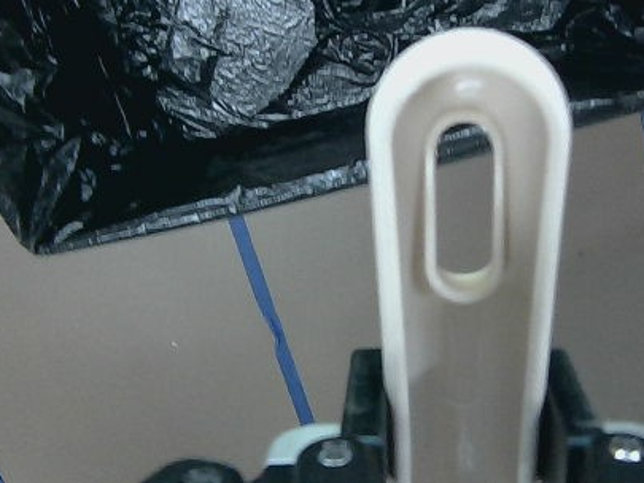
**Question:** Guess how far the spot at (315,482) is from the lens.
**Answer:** approximately 0.104 meters

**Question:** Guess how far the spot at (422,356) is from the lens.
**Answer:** approximately 0.146 meters

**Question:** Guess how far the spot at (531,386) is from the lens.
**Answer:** approximately 0.133 meters

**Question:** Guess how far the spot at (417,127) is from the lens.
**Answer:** approximately 0.121 meters

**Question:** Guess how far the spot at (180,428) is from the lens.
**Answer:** approximately 0.507 meters

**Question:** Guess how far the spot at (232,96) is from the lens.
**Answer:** approximately 0.376 meters

